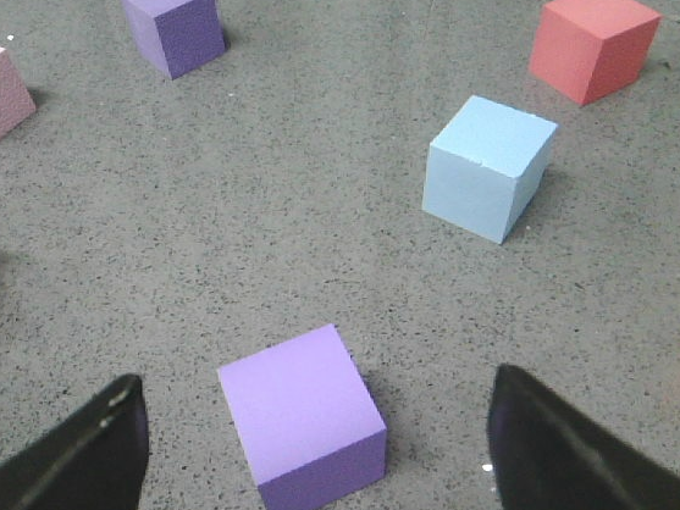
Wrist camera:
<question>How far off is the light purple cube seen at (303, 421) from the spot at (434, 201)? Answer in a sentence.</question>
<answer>Measured point to point, the spot at (434, 201) and the light purple cube seen at (303, 421) are 20.0 centimetres apart.</answer>
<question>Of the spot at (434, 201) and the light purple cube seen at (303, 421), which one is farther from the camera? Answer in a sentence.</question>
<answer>Given the light purple cube seen at (303, 421) and the spot at (434, 201), the farther one from the lens is the spot at (434, 201).</answer>
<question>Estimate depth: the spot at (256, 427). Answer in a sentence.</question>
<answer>The camera sees the spot at (256, 427) at a depth of 26.6 centimetres.</answer>
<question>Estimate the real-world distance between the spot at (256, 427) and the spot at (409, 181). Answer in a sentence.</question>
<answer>A string stretched from the spot at (256, 427) to the spot at (409, 181) would measure 23.8 centimetres.</answer>
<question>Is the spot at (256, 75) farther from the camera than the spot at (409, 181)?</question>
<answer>yes</answer>
